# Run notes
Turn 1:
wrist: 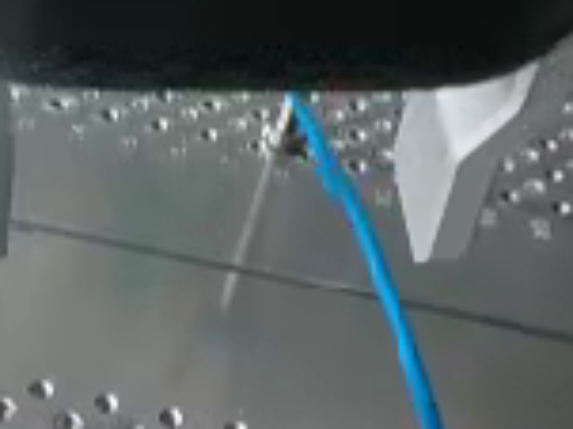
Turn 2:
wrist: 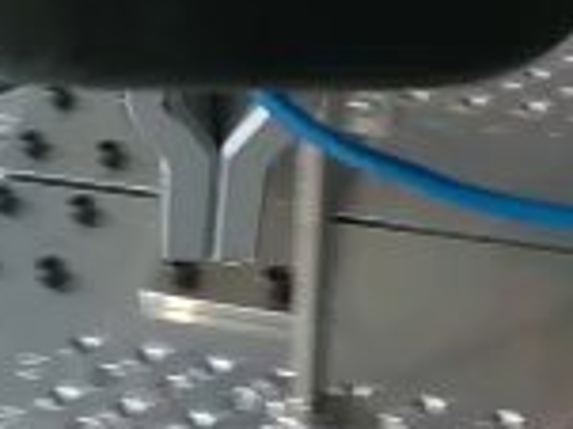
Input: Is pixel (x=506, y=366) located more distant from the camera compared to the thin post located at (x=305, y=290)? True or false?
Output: true
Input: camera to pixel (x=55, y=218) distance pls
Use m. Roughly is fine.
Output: about 0.39m
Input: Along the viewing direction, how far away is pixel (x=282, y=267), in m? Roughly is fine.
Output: about 0.35m
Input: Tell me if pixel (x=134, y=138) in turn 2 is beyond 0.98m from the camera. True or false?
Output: false
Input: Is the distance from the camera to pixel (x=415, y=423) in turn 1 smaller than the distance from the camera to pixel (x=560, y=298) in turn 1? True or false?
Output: true
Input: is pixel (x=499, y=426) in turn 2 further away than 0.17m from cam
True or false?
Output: true
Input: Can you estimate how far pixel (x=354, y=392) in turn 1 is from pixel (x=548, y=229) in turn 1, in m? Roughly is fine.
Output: about 0.13m
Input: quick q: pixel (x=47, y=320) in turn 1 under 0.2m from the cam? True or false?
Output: false
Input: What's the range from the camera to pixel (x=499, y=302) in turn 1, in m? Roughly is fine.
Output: about 0.42m
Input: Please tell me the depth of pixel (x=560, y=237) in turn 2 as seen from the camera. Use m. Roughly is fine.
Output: about 0.38m
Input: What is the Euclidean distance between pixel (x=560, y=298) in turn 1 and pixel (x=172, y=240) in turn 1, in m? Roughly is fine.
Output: about 0.14m
